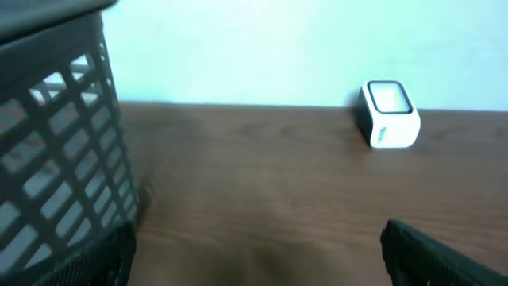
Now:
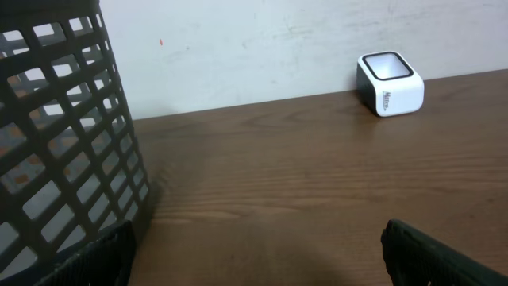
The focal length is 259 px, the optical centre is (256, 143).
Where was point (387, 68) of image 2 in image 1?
[389, 99]
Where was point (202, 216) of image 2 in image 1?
[186, 237]
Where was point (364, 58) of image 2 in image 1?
[369, 84]
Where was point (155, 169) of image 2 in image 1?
[143, 172]
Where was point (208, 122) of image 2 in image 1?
[201, 121]
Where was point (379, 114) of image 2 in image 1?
[372, 145]
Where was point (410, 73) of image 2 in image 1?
[410, 110]
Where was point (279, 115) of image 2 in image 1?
[275, 126]
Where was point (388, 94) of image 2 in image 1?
[385, 128]
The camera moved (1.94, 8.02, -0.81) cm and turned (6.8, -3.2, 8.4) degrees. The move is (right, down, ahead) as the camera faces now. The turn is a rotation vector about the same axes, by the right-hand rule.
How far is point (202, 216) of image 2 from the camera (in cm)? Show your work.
In image 1: (186, 237)
Lens distortion: small
Corrected for the turn = (186, 237) rotated by (-6.8, 3.2, -8.4) degrees = (215, 281)
Parallax in y = 281 − 216 = 65 px
Pixels from centre = 281 − 143 = 138 px
Depth = (focal length × move down − pixels from centre × move ahead) / parallax = (259 × 8.02 − 138 × (-0.81)) / 65 = (2077.18 − (-111.78)) / 65 = 2188.96 / 65 = 33.7 cm
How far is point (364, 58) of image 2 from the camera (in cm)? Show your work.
In image 1: (369, 84)
Lens distortion: small
Corrected for the turn = (369, 84) rotated by (-6.8, 3.2, -8.4) degrees = (376, 98)
Parallax in y = 98 − 58 = 40 px
Pixels from centre = 98 − 143 = -45 px
Depth = (focal length × move down − pixels from centre × move ahead) / parallax = (259 × 8.02 − (-45) × (-0.81)) / 40 = (2077.18 − 36.45) / 40 = 2040.73 / 40 = 51.0 cm
